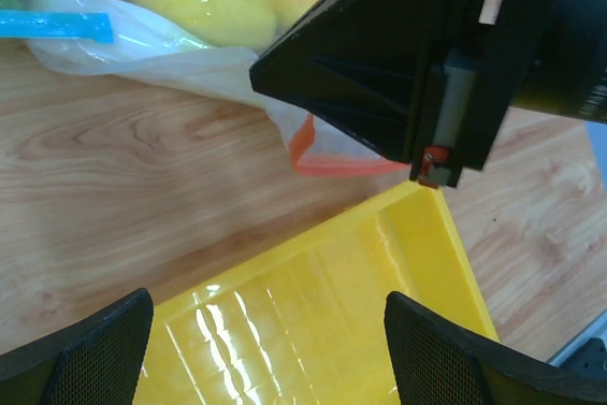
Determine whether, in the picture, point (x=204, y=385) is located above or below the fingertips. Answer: below
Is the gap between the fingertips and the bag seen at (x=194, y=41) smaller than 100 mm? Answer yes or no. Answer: no
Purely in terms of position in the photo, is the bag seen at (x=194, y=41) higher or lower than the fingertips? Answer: higher
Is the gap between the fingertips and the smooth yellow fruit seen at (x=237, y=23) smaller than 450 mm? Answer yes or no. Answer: yes
